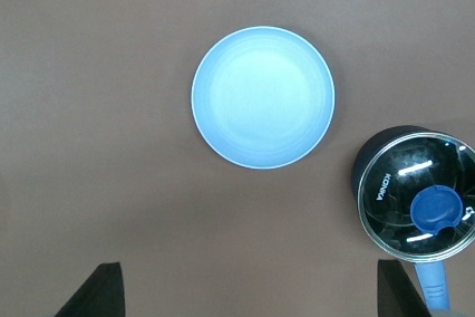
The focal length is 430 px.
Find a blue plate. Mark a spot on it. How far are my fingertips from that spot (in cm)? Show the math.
Where the fingertips would meet: at (250, 269), depth ≈ 16.4 cm
Blue plate: at (264, 97), depth ≈ 61.9 cm
Ahead = object depth - fingertip depth = 61.9 - 16.4 = 45.5 cm
Right of the fingertips ≈ -1.0 cm
Down from the fingertips ≈ -8.1 cm
Total distance = √(ahead² + right² + down²) = √(45.5² + (-1.0)² + (-8.1)²) = 46.2 cm
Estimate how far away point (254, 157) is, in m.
0.614
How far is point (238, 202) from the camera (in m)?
0.641
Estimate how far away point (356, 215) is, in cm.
64.2
